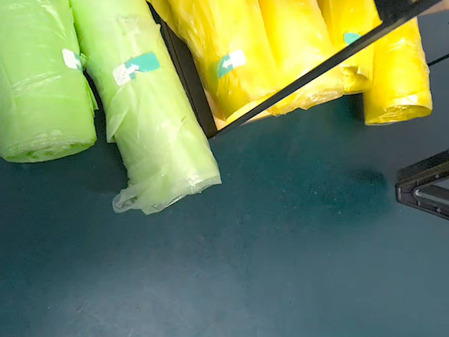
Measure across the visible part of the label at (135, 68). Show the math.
Physical size ≈ 2.8 cm
Edge pixels: (114, 78), (157, 58)
Apparent size = sqrt((157 - 114)^2 + (78 - 58)^2) = 47 px
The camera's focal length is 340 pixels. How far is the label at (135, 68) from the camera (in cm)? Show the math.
Depth = focal length * physical size / apparent size = 340 * 2.8 / 47 = 20.3 cm
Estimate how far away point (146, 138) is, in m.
0.20
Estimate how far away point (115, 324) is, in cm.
22.1
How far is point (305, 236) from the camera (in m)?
0.30
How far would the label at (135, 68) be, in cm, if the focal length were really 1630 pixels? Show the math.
Depth = focal length * physical size / apparent size = 1630 * 2.8 / 47 = 97.1 cm
